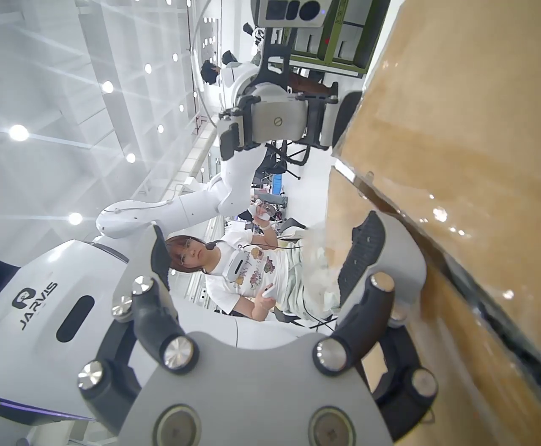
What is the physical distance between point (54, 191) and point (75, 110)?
1.376 meters

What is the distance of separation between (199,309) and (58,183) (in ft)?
13.614

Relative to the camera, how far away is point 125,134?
4.117 metres

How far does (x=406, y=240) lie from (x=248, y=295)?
108.9 cm

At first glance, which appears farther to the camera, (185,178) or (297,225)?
(185,178)

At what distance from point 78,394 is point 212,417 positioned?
1.252 ft

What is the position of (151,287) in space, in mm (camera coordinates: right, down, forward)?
(-43, 28, 77)

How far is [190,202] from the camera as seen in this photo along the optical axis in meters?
0.534

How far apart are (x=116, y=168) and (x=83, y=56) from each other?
1.954 m

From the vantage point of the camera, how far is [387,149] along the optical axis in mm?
118

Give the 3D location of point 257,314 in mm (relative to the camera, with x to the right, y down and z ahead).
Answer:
(-23, 524, 1061)

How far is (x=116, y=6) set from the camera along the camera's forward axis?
322.0 centimetres

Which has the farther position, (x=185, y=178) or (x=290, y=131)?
(x=185, y=178)

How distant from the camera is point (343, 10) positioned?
117.0 cm

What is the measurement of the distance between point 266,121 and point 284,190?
4.513 m

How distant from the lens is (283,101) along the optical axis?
192mm

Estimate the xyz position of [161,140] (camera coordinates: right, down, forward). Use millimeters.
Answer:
(-2580, -1968, 5137)

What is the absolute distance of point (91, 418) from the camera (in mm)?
266

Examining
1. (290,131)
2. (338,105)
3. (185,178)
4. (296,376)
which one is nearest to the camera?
(296,376)

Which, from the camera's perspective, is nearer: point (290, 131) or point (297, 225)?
point (290, 131)

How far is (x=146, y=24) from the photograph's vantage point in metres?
3.913

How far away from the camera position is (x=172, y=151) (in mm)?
5531

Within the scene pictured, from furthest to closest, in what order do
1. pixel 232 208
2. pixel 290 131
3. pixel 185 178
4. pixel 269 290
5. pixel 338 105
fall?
pixel 185 178 > pixel 269 290 > pixel 232 208 > pixel 290 131 > pixel 338 105
